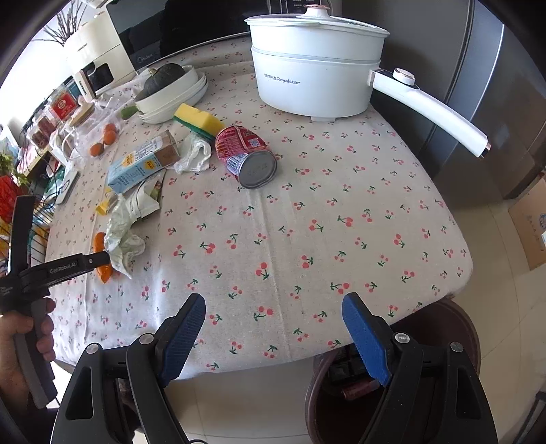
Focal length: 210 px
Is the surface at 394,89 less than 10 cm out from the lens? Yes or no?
No.

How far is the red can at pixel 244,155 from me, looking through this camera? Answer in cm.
21.1 cm.

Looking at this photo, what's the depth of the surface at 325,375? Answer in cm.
18.4 cm.

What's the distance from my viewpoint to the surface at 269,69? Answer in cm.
24.1 cm.

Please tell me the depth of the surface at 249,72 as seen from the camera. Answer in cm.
40.7 cm.

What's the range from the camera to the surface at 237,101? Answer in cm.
35.2 cm.

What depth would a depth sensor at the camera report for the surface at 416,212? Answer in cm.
22.0 cm.

